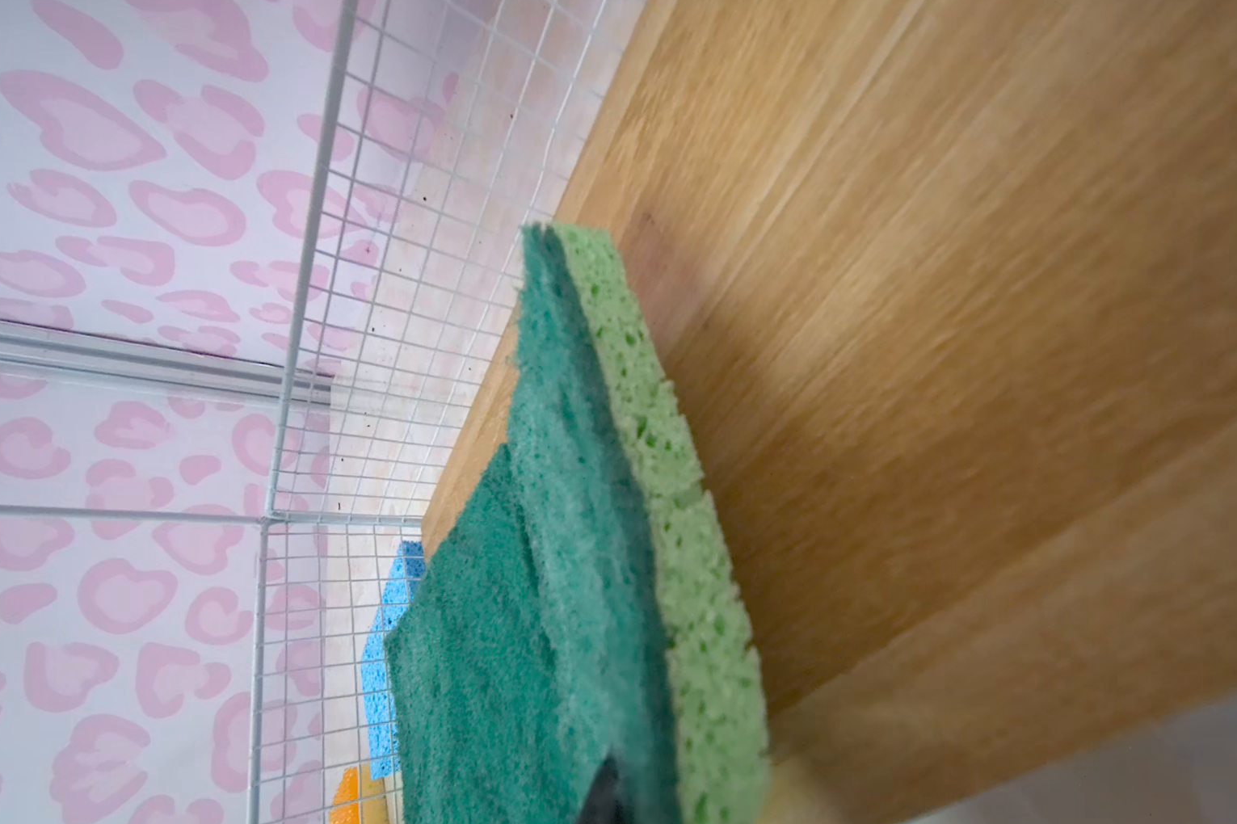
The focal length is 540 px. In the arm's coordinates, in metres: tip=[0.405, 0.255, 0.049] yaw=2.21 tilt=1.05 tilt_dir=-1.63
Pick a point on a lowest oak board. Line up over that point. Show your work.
Lowest oak board: pixel (1028, 248)
Spot straight below the gripper: (746, 756)
Error right in the image ≈ 0.055 m
Error up in the image ≈ 0.077 m
Image right, in the arm's axes = (cos(yaw), sin(yaw)) = (cos(2.21), sin(2.21)) = (-0.597, 0.803)
Image up, in the arm's axes = (-sin(yaw), cos(yaw)) = (-0.803, -0.597)
Move = error right × image right + error up × image up = 0.055 × (-0.597, 0.803) + 0.077 × (-0.803, -0.597) = (-0.095, -0.002) m
Target = tip + move = (0.405, 0.255) + (-0.095, -0.002) = (0.310, 0.253) m
Distance to move = √((-0.095)² + (-0.002)²) = 0.095 m
Lined up already (within 0.02 m)? 0.095 ≥ 0.02, so no
